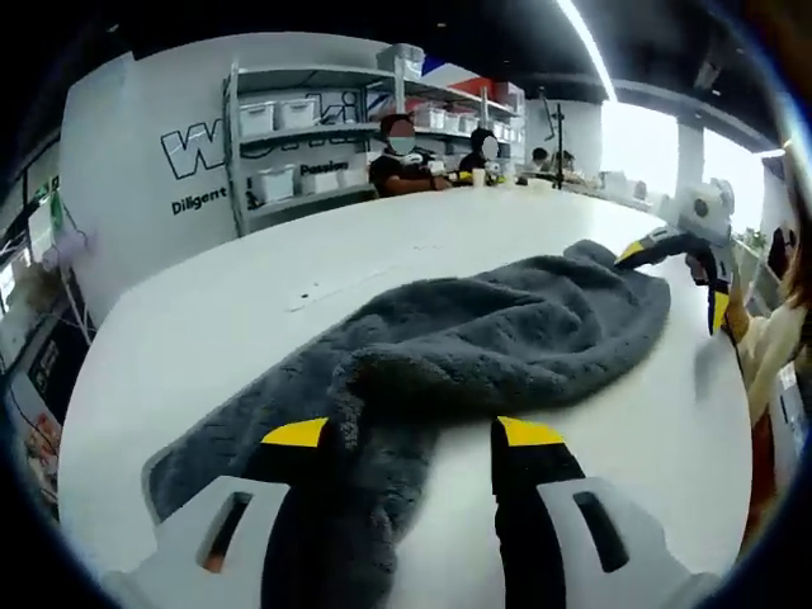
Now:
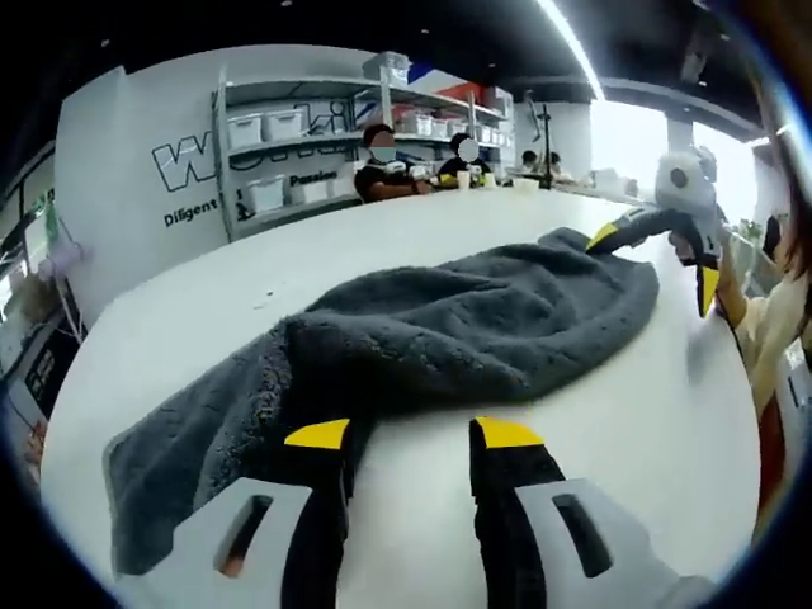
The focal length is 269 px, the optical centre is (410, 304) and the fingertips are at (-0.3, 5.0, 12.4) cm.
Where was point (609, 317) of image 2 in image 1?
[632, 334]
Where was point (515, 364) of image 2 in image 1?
[559, 377]
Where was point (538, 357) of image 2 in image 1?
[575, 370]
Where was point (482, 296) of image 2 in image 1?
[523, 311]
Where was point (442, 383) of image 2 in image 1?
[497, 399]
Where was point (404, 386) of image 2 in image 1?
[460, 402]
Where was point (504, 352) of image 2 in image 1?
[548, 366]
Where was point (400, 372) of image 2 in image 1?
[462, 392]
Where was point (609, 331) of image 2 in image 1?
[631, 346]
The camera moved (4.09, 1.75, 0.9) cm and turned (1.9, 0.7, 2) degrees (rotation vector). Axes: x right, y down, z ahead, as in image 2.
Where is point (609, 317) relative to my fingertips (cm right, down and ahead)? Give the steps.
In image 1: (632, 334)
Lens distortion: too large to triangulate
Depth: about 21.2 cm
Right of the camera: about 19.6 cm
Down from the camera: about 1.3 cm
Offset = (right, down, depth) - fingertips = (19.6, 1.3, 21.2) - (-0.3, 5.0, 12.4) = (19.9, -3.7, 8.8) cm
If I closed now, would that point be between the fingertips? no
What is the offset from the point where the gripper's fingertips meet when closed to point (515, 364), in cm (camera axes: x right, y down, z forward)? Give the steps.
In image 1: (559, 377)
Lens distortion: too large to triangulate
Depth: about 17.4 cm
Right of the camera: about 7.3 cm
Down from the camera: about 4.2 cm
Offset = (right, down, depth) - fingertips = (7.3, 4.2, 17.4) - (-0.3, 5.0, 12.4) = (7.6, -0.8, 5.0) cm
If I closed now, would that point be between the fingertips? no
